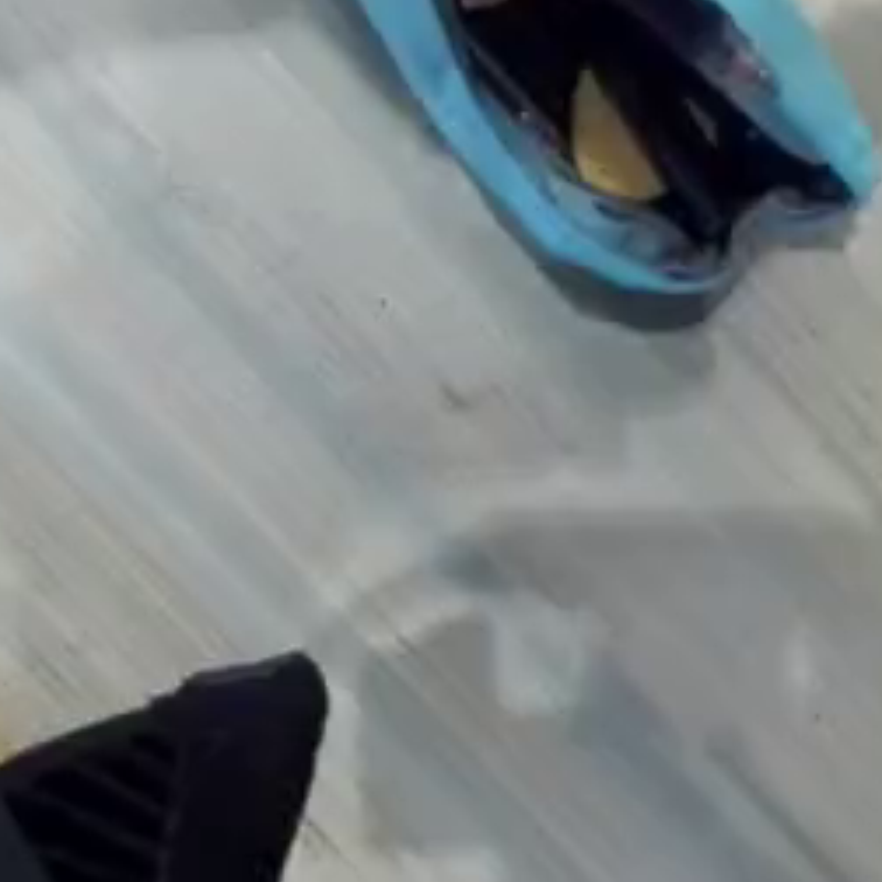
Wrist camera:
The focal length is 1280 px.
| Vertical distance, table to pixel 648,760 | 0.0 cm |
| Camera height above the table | 40.0 cm |
